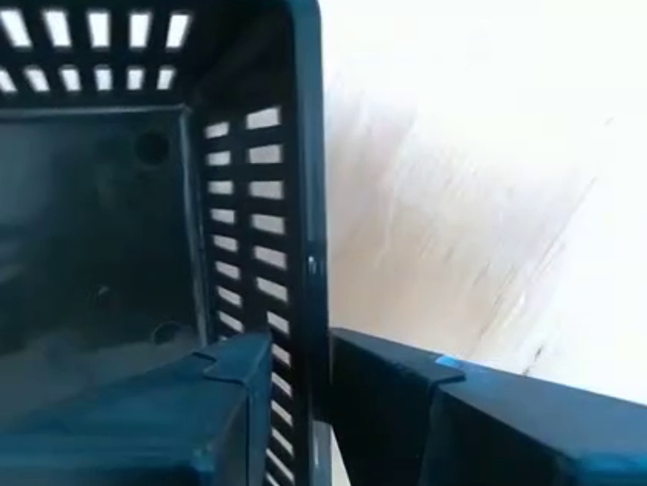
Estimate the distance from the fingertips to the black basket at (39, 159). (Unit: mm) Close to 86 mm.
